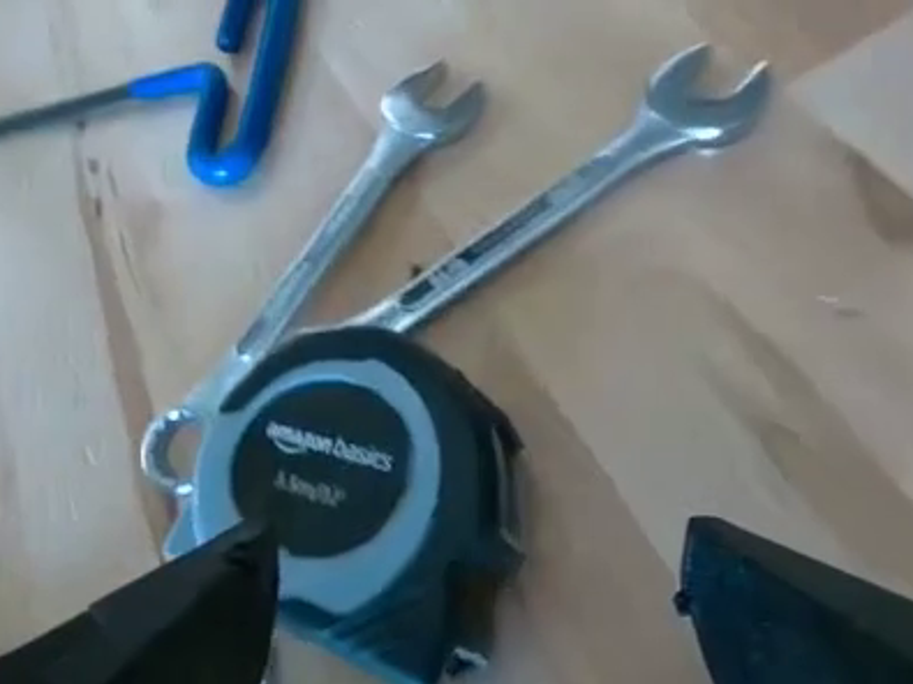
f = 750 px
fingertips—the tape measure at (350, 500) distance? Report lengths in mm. 32 millimetres
